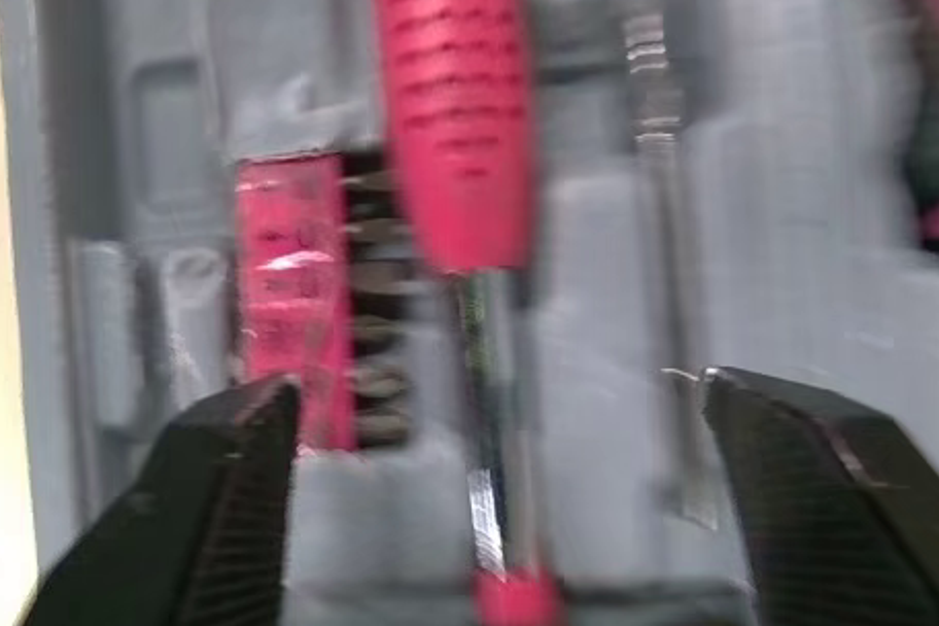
<question>Please tell me how long the metal shaft at x=503, y=484 is.
(1) 0.5 cm
(2) 4.6 cm
(3) 2.2 cm
(4) 1.1 cm</question>
<answer>2</answer>
